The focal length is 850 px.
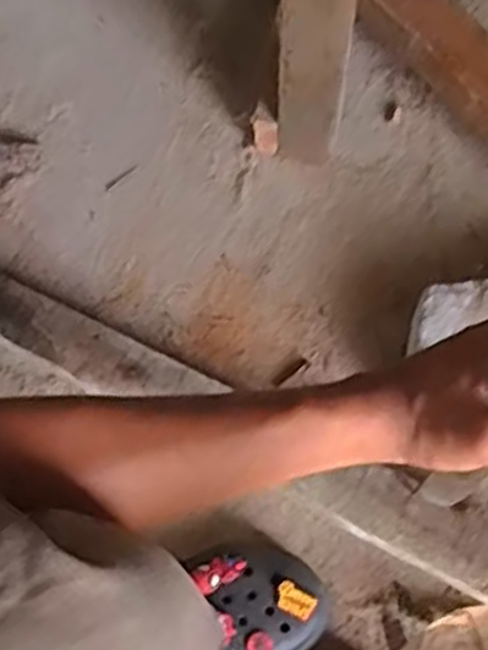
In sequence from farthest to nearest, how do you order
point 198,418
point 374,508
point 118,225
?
1. point 118,225
2. point 374,508
3. point 198,418

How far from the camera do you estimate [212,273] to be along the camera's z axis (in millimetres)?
803

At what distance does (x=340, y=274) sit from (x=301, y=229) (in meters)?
0.060

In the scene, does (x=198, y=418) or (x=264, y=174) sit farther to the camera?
(x=264, y=174)

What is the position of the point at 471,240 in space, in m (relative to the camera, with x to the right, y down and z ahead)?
(0.216, -0.081, 0.802)

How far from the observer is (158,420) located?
0.366 m

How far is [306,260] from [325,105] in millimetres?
145

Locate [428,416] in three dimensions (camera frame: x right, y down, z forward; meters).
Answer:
(0.088, 0.043, 0.403)

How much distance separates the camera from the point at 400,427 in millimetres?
409

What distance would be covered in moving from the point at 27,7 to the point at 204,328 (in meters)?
0.412

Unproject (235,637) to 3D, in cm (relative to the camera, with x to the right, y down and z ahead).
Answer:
(-0.7, 23.8, 64.4)

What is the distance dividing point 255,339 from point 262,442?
15.53 inches

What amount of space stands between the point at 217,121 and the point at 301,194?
12.0 cm

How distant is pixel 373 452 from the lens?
0.415 m

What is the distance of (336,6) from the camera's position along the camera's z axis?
0.637m

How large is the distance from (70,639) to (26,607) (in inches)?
0.58

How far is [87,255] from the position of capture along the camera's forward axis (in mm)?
814

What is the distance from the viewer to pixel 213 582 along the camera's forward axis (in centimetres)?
66.5

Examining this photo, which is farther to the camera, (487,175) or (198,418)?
(487,175)

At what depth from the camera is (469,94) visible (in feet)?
2.546

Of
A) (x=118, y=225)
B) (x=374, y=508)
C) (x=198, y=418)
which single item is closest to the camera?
(x=198, y=418)

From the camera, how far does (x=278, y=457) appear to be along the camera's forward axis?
0.397 metres

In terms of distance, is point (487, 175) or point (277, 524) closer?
point (277, 524)
